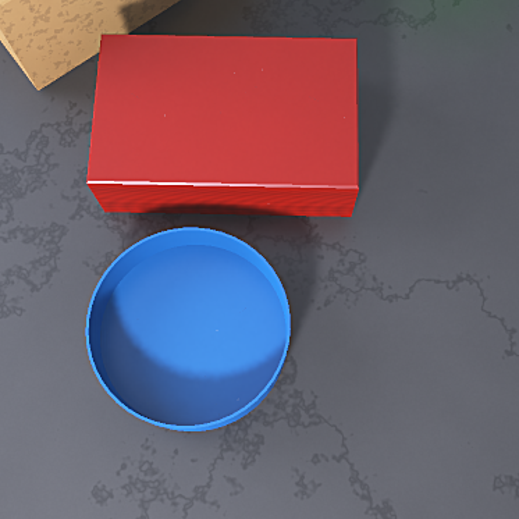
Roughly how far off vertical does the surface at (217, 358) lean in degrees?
90
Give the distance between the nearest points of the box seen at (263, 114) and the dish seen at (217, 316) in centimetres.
1.4
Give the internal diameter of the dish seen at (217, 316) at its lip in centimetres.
7.8
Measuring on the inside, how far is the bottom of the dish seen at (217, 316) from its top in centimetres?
1.8
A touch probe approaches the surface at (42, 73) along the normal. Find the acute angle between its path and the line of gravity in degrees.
90
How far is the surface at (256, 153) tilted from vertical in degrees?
90
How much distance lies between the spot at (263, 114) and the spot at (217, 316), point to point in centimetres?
8.6
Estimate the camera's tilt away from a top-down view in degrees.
17
